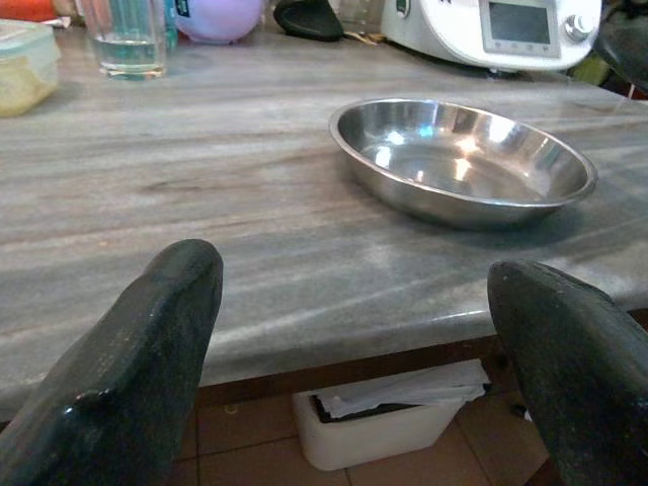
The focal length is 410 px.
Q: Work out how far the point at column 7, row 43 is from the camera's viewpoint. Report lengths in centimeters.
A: 26.7
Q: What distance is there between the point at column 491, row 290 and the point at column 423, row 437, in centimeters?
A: 82.9
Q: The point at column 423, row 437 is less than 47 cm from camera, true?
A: no
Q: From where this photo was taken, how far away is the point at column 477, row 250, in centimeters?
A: 19.3
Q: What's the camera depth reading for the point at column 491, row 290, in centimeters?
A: 10.1
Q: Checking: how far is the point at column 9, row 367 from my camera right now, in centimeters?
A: 12.1
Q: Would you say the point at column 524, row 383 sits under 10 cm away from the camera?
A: yes
